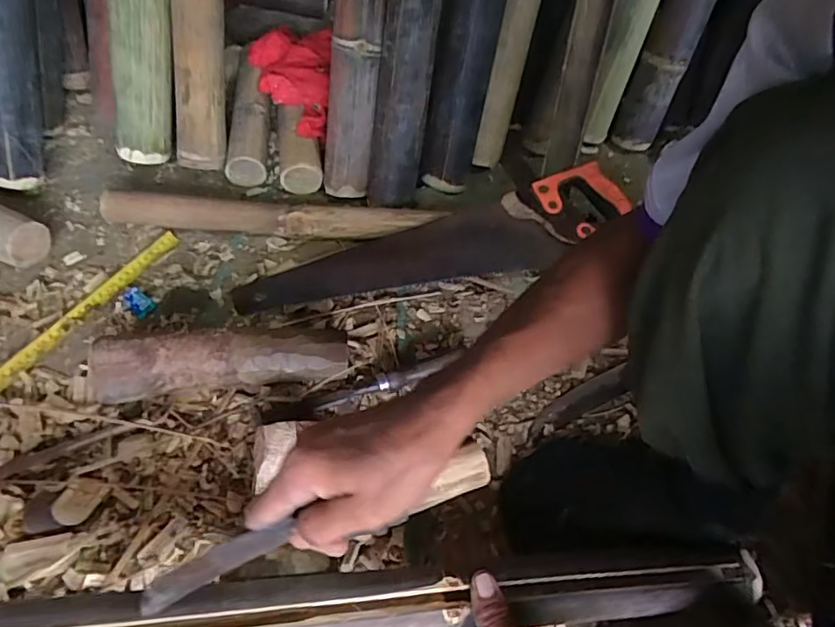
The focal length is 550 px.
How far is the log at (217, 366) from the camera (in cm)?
58.3
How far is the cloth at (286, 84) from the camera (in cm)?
81.6
